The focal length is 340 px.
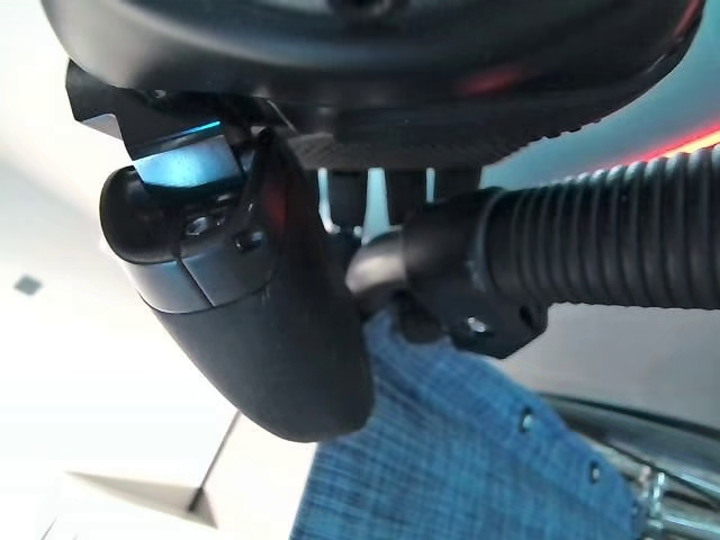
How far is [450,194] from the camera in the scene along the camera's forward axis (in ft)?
0.344

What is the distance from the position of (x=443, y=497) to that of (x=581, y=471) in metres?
0.111

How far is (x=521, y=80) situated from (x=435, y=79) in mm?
12

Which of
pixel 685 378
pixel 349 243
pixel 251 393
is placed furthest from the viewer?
pixel 685 378

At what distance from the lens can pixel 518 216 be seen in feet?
0.217

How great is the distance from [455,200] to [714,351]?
27.5cm

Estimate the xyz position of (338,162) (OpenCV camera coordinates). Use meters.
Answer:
(-0.004, -0.026, 0.074)

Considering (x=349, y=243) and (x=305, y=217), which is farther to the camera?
(x=349, y=243)

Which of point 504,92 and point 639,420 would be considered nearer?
point 504,92

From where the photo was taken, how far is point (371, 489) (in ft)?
0.397

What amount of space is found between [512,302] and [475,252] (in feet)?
0.044

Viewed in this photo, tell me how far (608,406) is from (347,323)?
13.11 inches

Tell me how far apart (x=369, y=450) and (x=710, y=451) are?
28.9cm

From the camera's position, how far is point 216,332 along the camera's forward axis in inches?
2.44

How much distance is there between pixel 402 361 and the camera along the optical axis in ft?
0.406

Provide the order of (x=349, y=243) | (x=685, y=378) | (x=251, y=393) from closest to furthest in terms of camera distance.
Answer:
(x=251, y=393) → (x=349, y=243) → (x=685, y=378)

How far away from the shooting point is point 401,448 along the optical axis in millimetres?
127

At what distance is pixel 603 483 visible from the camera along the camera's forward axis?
206 mm

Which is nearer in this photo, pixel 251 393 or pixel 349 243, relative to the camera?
pixel 251 393

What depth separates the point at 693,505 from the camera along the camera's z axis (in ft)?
0.753

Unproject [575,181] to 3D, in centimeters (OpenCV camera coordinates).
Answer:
(4.0, -1.8, 6.3)

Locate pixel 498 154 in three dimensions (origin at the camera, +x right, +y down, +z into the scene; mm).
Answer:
(28, -25, 69)

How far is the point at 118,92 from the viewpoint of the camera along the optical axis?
5.3 centimetres
